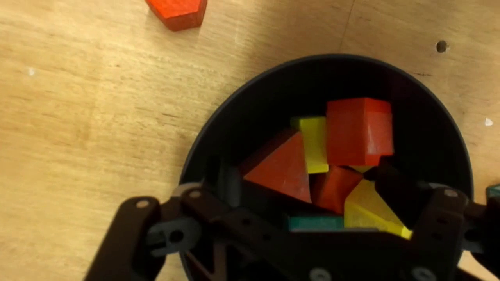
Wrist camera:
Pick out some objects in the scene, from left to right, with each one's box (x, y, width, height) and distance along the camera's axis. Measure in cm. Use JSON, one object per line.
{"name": "black bowl", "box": [180, 54, 293, 144], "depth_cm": 18.4}
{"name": "red block", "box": [239, 129, 72, 74], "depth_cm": 17.8}
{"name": "yellow block", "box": [291, 116, 38, 58], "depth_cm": 19.2}
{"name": "red block", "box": [312, 166, 51, 49], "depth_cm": 20.7}
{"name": "red block", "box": [326, 98, 67, 68], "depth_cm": 17.2}
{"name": "yellow block", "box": [344, 180, 67, 59], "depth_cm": 19.4}

